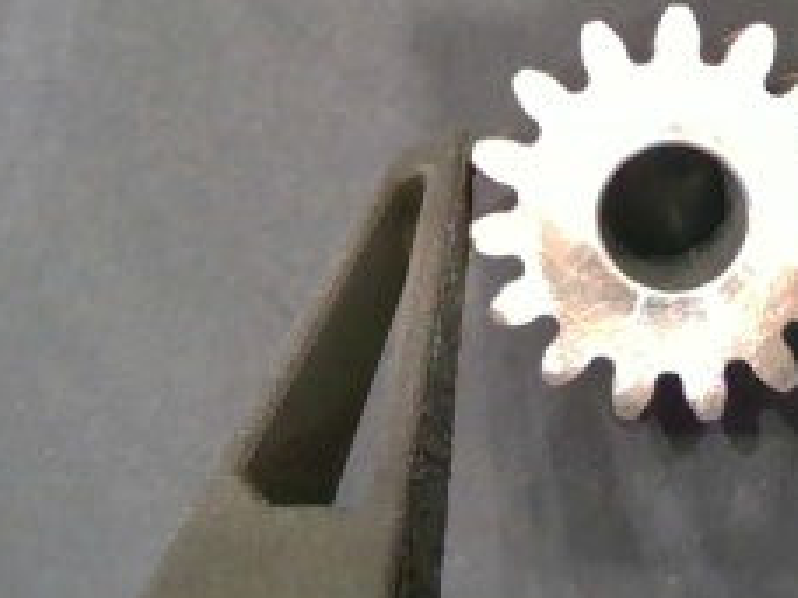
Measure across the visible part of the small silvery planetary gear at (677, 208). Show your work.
Real size ≈ 4.0 cm
Endpoints: (677, 8), (677, 372)
Apparent size = 372 - 8 = 364 px
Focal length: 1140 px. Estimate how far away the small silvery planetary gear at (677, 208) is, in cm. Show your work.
Depth = focal length * real size / apparent size = 1140 * 4.0 / 364 = 12.5 cm
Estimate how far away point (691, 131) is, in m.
0.123
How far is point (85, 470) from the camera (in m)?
0.156
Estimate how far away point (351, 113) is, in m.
0.148
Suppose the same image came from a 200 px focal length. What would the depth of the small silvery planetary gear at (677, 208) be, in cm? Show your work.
Depth = focal length * real size / apparent size = 200 * 4.0 / 364 = 2.2 cm
